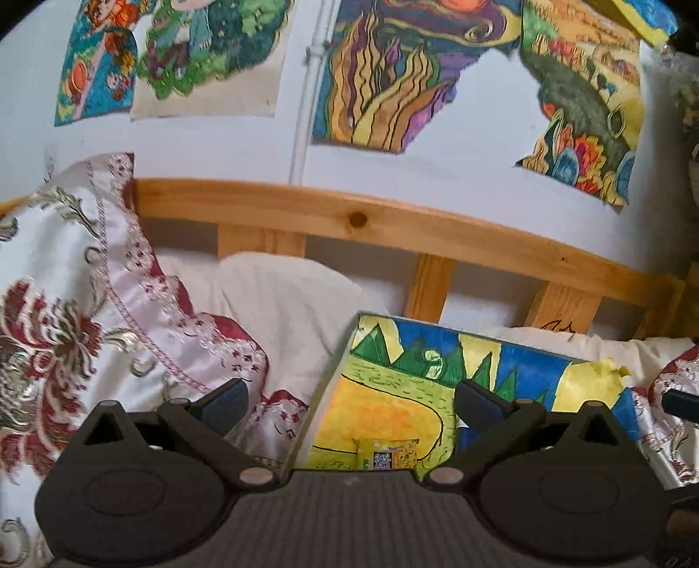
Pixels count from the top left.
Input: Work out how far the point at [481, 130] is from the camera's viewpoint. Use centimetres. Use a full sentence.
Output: The camera is separated from the point at [481, 130] by 37.8cm.
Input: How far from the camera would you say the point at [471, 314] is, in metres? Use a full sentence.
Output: The distance between the lens and the point at [471, 314] is 0.467m.
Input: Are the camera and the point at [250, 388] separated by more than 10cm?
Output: Yes
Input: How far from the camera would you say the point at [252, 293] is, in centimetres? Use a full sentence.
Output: The distance between the lens and the point at [252, 293] is 35.1cm.
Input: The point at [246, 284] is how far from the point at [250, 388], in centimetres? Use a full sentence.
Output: Going straight from the point at [250, 388] to the point at [246, 284] covers 12.6cm.
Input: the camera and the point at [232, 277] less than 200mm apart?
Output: No
